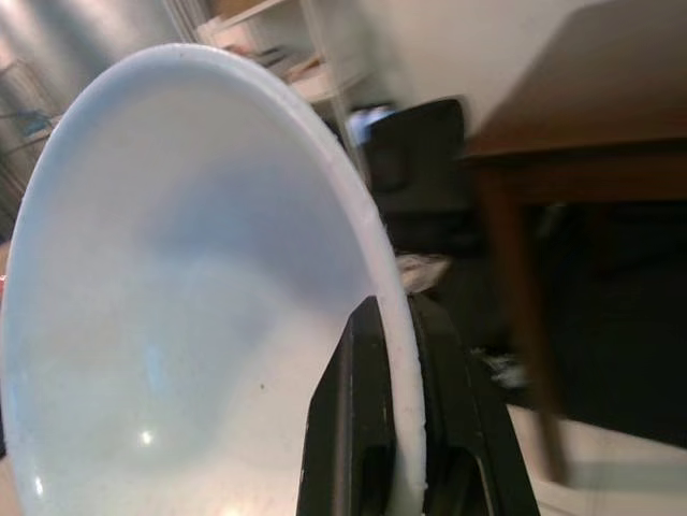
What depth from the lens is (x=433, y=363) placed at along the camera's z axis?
72 millimetres

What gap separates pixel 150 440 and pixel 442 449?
12.3 centimetres

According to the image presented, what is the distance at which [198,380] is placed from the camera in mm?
140

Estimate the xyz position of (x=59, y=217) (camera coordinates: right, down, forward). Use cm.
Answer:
(-9.1, -1.1, 14.0)

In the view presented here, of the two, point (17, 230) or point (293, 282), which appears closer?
point (293, 282)

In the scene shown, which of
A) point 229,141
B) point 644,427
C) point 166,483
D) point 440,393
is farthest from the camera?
point 644,427

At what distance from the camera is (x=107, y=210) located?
141 millimetres

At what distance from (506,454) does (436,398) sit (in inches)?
0.48

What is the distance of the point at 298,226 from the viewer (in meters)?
0.110

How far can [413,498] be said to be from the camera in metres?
0.067

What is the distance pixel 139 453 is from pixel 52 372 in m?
0.042

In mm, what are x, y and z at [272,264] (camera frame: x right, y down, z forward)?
(-20, 3, 122)

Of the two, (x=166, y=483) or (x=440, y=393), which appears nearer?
(x=440, y=393)

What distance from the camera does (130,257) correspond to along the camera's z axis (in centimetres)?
14.6

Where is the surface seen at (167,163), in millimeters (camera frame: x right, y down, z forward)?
(-52, -26, 129)

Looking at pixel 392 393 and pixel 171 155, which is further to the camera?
pixel 171 155

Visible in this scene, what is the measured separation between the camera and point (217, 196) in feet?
0.422

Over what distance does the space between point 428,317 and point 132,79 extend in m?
0.088

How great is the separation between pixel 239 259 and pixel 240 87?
0.059 m

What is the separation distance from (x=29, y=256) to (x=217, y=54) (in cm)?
10.5

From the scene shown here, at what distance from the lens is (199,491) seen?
0.440 ft

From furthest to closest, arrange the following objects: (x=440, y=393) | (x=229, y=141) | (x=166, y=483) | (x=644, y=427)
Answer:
(x=644, y=427) → (x=166, y=483) → (x=229, y=141) → (x=440, y=393)

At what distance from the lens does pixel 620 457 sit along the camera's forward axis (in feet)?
2.629
